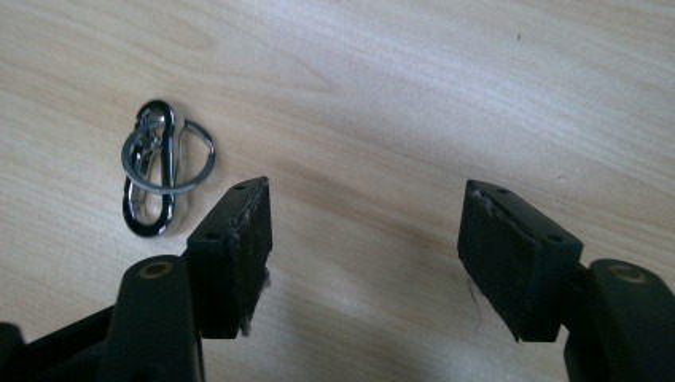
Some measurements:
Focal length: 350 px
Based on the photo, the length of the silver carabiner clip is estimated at 4 centimeters.
